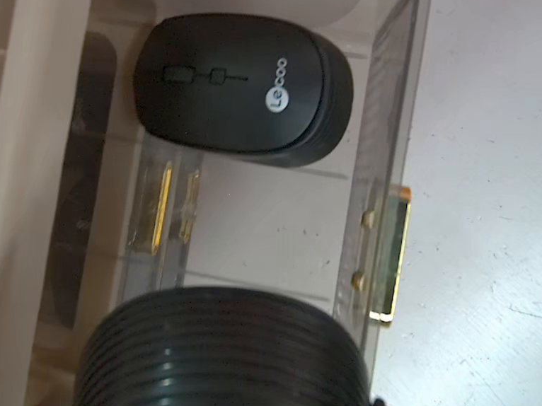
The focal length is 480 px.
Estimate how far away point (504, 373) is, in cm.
34.4
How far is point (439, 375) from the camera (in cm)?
35.3
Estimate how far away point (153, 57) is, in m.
0.223
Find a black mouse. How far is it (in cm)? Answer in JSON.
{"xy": [243, 86], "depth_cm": 20.5}
